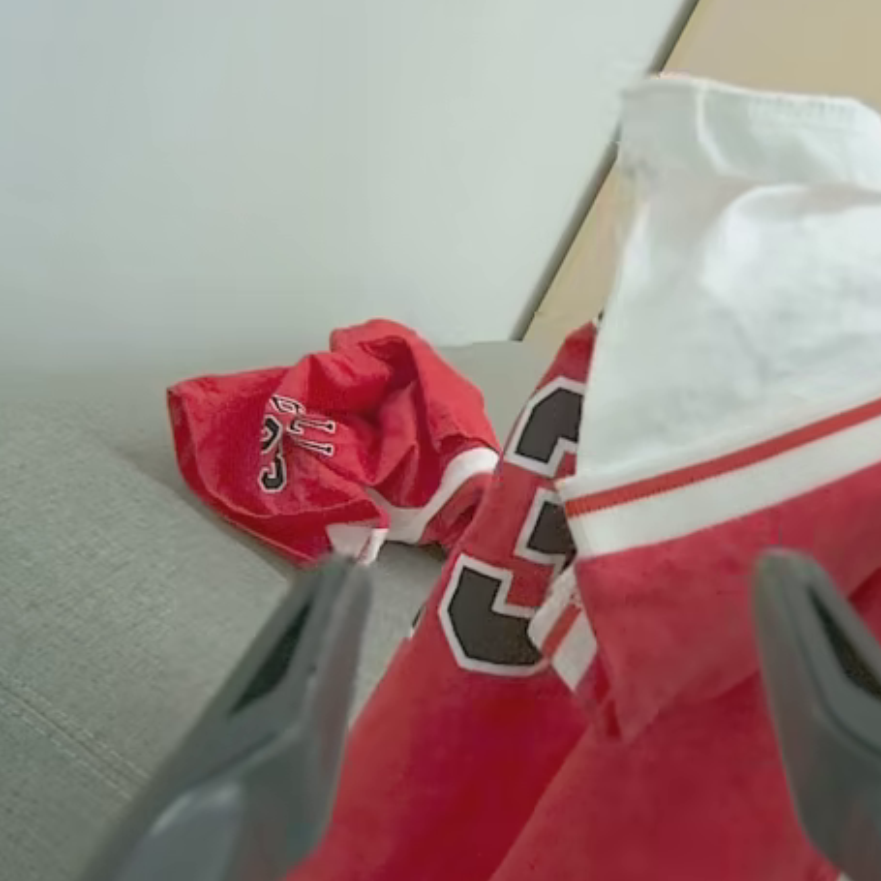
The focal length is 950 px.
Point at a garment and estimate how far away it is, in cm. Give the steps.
Pixel: (332, 450)
Edges: (205, 499), (480, 408)
Size in the image = sqrt((480 - 205)**2 + (499 - 408)**2) = 290 px
Physical size ~ 14.4 cm
Depth = focal length * physical size / size in the image = 950 * 14.4 / 290 = 47.2 cm
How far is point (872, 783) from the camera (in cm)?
7.5
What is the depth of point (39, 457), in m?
0.44
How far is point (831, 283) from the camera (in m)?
0.20
